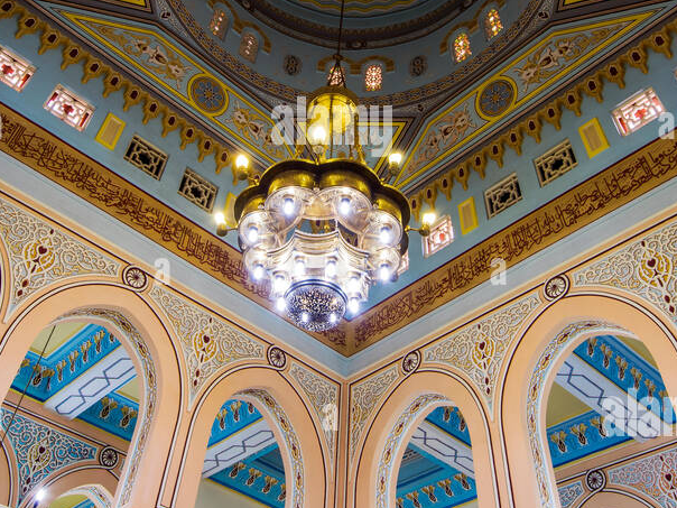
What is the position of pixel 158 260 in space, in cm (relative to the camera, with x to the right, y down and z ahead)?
(-202, 5, 758)

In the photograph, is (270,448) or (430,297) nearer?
(430,297)

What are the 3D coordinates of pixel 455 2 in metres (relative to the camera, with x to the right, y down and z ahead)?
(1.74, -3.74, 9.66)

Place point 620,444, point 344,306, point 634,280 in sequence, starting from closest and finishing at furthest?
point 344,306
point 634,280
point 620,444

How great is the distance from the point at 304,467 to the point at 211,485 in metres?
4.26

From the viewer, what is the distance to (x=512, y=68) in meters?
8.61

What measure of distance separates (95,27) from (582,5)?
5.79m

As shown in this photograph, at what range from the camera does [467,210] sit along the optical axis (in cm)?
861

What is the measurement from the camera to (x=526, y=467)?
21.6 feet

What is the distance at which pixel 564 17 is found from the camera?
26.2 ft

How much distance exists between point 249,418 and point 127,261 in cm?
387

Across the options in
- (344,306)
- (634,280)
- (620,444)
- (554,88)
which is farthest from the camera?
(620,444)

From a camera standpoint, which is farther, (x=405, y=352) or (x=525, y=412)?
(x=405, y=352)

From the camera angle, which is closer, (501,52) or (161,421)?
(161,421)

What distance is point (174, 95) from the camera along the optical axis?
27.5 ft

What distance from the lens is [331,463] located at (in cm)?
812

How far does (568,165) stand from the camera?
7702 millimetres

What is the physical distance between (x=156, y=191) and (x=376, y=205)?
3.92 meters

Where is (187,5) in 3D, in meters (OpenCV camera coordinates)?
(-2.03, -3.36, 8.72)

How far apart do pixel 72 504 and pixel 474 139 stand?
8683 millimetres

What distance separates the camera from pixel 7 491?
941 centimetres

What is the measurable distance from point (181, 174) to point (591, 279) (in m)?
4.89

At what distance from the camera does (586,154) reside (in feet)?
24.8
